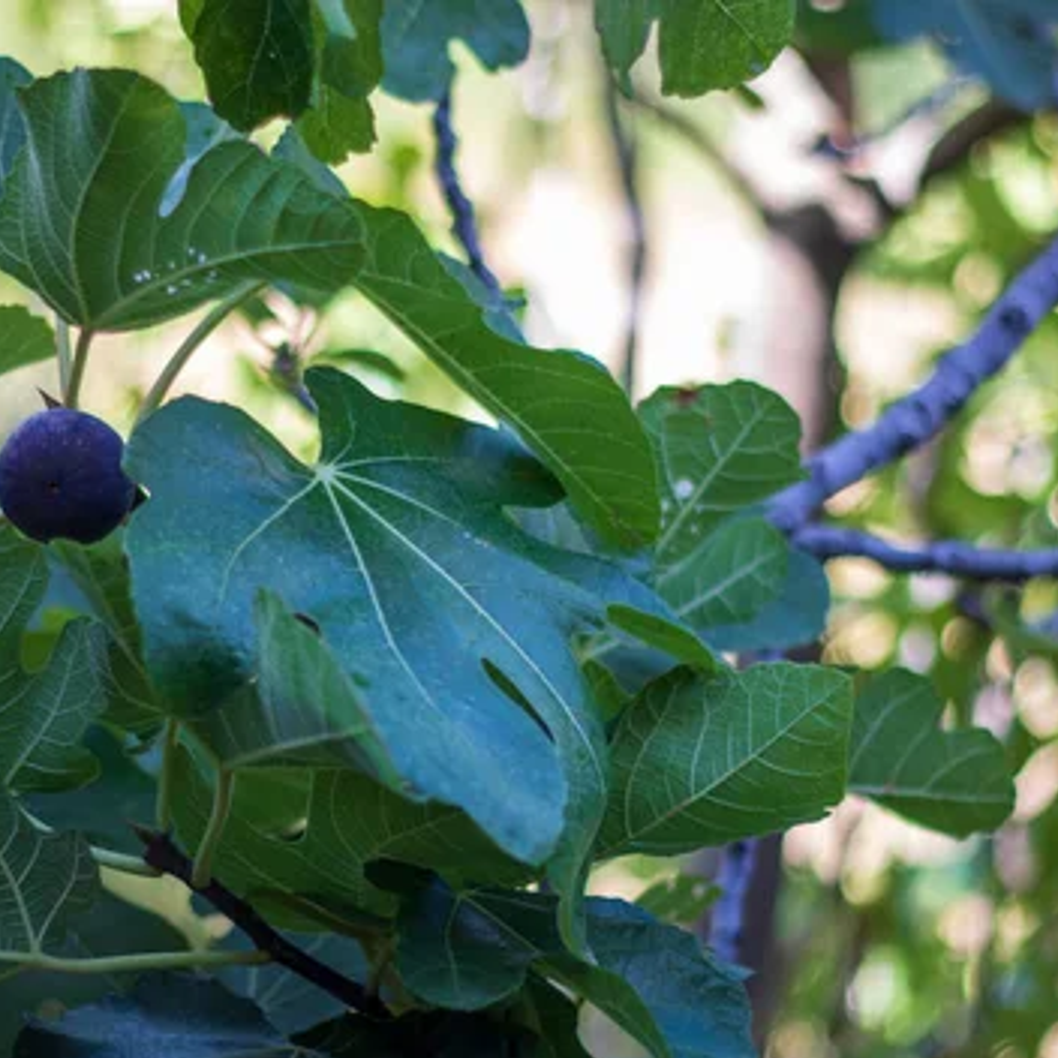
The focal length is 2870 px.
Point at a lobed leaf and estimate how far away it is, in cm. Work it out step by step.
Pixel: (386, 599)
Endpoints: (145, 425), (602, 755)
Span in pixels = √((602 − 145)² + (755 − 425)²) = 564 px
True span ≈ 14.8 cm
Distance = focal length × true span ÷ span in pixels = 2870 × 14.8 ÷ 564 = 75.3 cm
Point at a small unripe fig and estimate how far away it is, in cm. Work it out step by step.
Pixel: (64, 476)
Endpoints: (4, 443), (127, 515)
Span in pixels = √((127 − 4)² + (515 − 443)²) = 143 px
True span ≈ 3.8 cm
Distance = focal length × true span ÷ span in pixels = 2870 × 3.8 ÷ 143 = 76.3 cm
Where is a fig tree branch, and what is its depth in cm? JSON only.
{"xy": [1020, 563], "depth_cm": 121.1}
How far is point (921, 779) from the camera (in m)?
0.96
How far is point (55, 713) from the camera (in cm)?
80.9
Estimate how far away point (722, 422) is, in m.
0.95
